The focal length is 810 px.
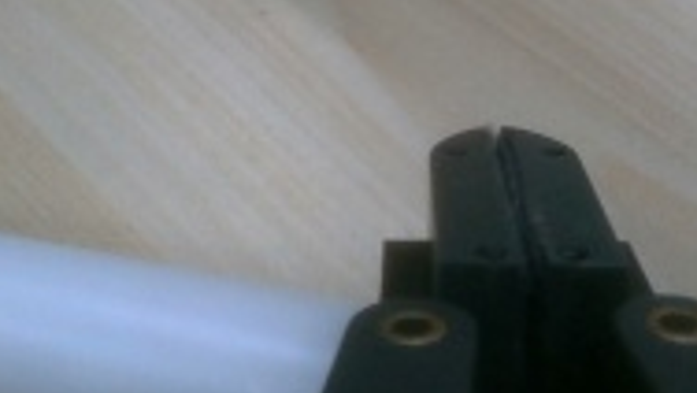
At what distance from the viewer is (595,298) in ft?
0.249

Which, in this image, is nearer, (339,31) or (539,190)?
(539,190)

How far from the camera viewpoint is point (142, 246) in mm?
139

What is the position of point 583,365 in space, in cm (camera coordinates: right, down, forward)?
(2.2, 1.6, 7.6)

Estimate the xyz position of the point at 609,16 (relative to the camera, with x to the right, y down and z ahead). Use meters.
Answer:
(0.053, -0.037, 0.158)

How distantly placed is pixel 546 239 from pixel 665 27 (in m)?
0.096

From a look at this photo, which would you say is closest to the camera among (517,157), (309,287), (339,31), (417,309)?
(417,309)

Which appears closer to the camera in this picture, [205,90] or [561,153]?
[561,153]

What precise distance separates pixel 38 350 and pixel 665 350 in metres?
0.082

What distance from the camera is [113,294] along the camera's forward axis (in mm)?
114

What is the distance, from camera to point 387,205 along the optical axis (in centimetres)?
14.1

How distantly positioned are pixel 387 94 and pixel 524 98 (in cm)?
2.6

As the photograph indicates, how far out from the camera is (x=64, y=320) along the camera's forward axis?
0.113 m

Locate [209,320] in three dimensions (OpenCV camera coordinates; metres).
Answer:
(-0.015, 0.014, 0.093)

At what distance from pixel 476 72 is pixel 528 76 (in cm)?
1.0

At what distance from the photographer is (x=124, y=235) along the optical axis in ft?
0.461

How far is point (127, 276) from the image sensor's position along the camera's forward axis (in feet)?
0.384

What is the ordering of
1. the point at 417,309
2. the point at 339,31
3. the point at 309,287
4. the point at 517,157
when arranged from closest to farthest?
1. the point at 417,309
2. the point at 517,157
3. the point at 309,287
4. the point at 339,31

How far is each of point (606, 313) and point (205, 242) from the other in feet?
0.261

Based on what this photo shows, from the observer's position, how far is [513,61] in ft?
0.504

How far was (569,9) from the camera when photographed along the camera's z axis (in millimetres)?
159

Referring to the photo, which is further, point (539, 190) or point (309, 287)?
point (309, 287)
